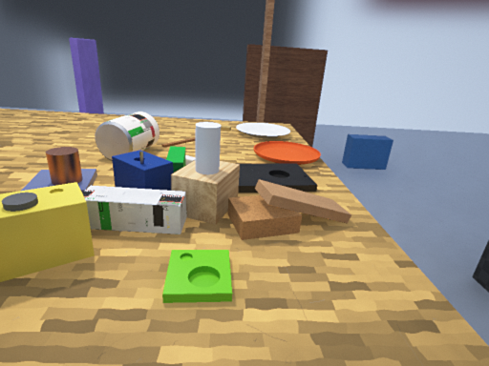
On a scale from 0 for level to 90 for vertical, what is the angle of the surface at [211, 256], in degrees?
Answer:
~0 deg.
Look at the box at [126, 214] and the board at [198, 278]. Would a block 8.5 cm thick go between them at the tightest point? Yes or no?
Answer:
No.
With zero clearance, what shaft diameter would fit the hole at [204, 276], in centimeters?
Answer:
~2.9 cm.
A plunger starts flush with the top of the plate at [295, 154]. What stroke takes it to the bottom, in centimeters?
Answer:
~1.1 cm.
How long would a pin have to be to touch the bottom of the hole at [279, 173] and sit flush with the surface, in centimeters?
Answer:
~0.9 cm.
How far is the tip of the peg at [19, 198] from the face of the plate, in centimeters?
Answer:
~0.6 cm.
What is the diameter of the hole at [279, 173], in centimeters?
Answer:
~3.6 cm.
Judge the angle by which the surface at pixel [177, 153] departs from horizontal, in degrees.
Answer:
~0 deg.
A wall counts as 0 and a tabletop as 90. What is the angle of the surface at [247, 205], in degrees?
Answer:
~90 deg.
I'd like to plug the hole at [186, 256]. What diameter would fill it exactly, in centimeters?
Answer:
~1.2 cm.
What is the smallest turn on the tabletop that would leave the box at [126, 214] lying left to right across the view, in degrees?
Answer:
~0 deg.
